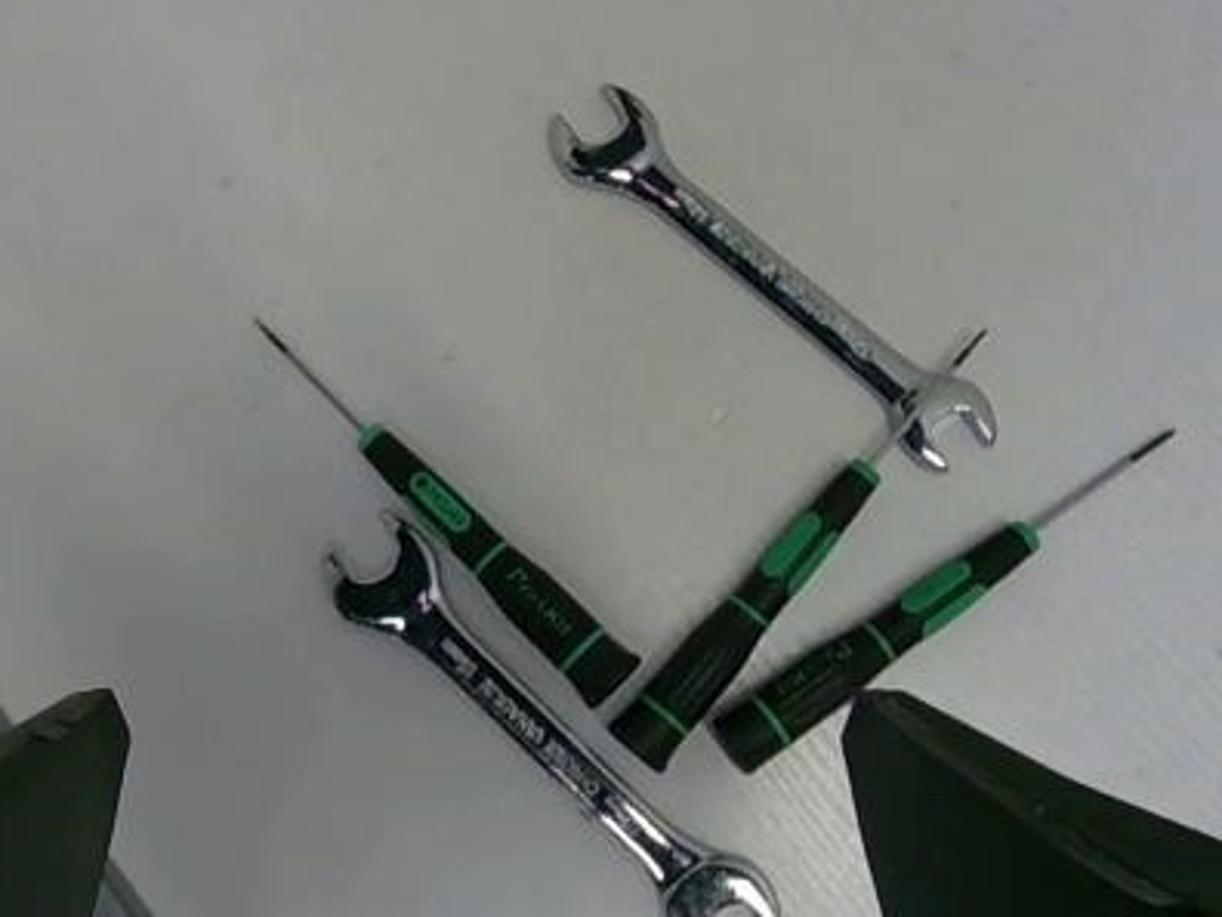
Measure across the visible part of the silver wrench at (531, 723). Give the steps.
Real size ≈ 12.6 cm
Edges: (384, 577), (721, 911)
Apparent size = √((721 − 384)² + (911 − 577)²) = 474 px
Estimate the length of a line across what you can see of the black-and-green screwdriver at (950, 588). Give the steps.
Real size ≈ 14.6 cm
Edges: (725, 751), (1171, 430)
Apparent size = √((1171 − 725)² + (751 − 430)²) = 550 px
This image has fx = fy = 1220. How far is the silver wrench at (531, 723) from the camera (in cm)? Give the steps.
Depth = focal length × real size / apparent size = 1220 × 12.6 / 474 = 32.4 cm
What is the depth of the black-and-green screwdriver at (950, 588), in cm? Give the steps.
Depth = focal length × real size / apparent size = 1220 × 14.6 / 550 = 32.4 cm
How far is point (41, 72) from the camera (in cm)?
36.8
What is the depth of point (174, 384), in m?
0.351
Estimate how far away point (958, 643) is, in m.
0.320
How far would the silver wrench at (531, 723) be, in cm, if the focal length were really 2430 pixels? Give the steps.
Depth = focal length × real size / apparent size = 2430 × 12.6 / 474 = 64.6 cm
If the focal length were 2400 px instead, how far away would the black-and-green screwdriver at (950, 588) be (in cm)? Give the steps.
Depth = focal length × real size / apparent size = 2400 × 14.6 / 550 = 63.7 cm
